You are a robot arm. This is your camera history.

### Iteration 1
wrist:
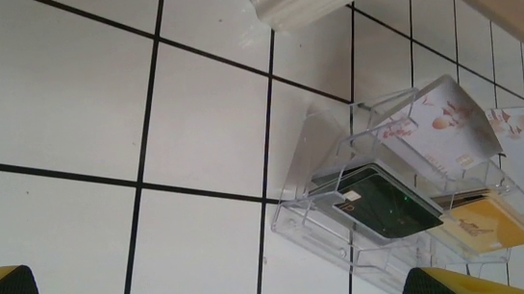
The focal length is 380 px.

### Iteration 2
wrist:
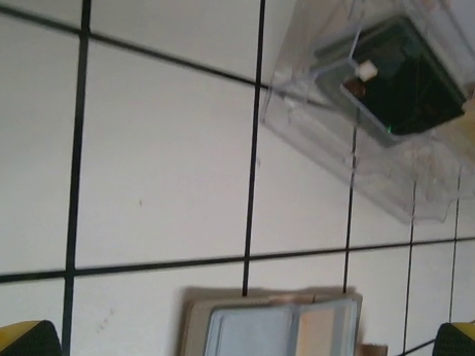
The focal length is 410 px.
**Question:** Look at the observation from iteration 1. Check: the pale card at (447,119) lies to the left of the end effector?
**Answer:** nope

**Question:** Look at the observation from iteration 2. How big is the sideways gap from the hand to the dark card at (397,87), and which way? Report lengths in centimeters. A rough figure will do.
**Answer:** right: 9 centimeters

